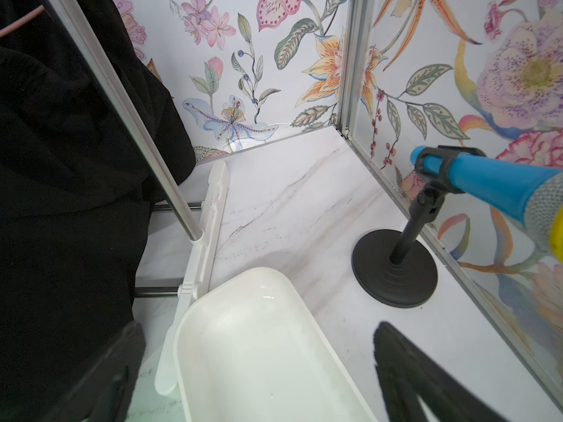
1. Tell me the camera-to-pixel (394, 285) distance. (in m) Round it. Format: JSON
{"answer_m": 0.36}
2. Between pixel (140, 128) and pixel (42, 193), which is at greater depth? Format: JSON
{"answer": "pixel (140, 128)"}
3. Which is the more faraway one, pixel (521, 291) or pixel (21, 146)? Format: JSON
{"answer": "pixel (521, 291)"}
